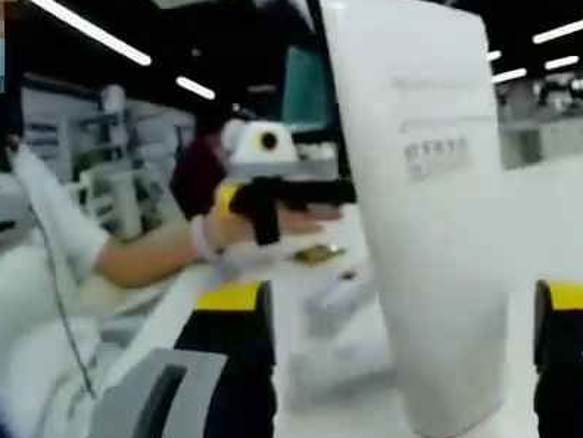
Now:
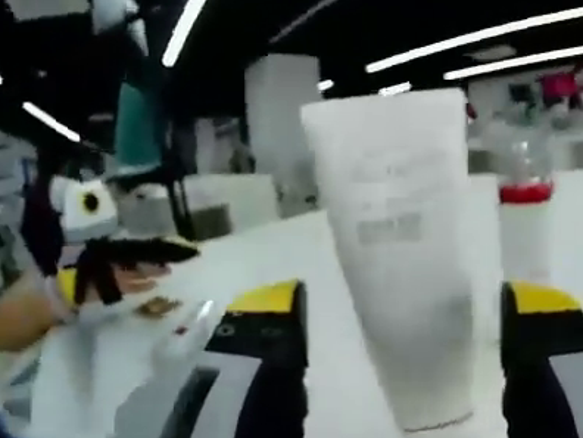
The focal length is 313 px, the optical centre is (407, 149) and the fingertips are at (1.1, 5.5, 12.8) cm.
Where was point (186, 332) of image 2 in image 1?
[354, 277]
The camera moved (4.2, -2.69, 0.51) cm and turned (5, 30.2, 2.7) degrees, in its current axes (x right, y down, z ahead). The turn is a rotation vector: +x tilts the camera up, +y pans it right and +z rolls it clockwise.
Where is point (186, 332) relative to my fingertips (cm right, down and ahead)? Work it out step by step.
In image 1: (354, 277)
Lens distortion: too large to triangulate
Estimated depth ~ 18.8 cm
Right of the camera ~ -19.5 cm
Down from the camera ~ 16.1 cm
From the fingertips = (right, down, depth) - fingertips = (-19.5, 16.1, 18.8) - (1.1, 5.5, 12.8) = (-20.6, 10.6, 6.0) cm
Would closing now pinch that exact spot? no
